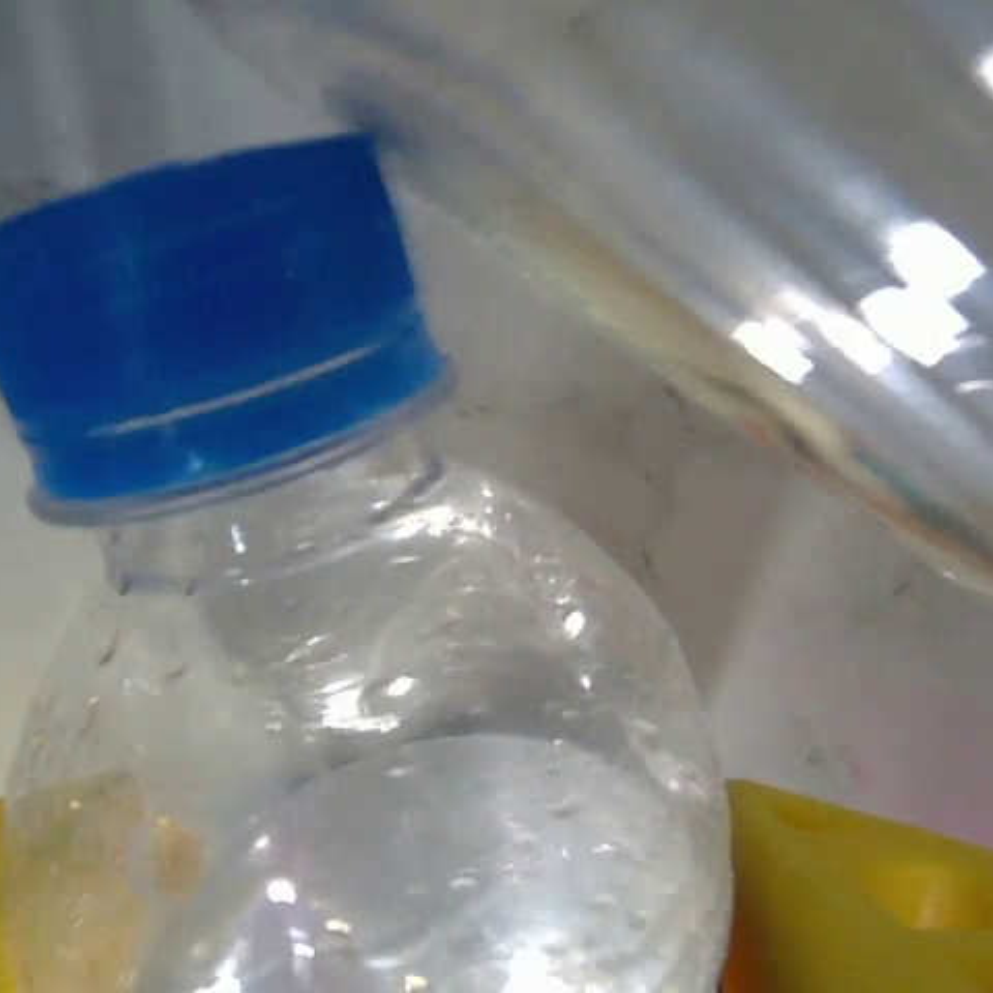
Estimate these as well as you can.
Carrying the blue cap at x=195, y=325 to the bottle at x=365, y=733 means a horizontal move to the right in the frame.
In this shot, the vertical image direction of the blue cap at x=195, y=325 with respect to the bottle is up.
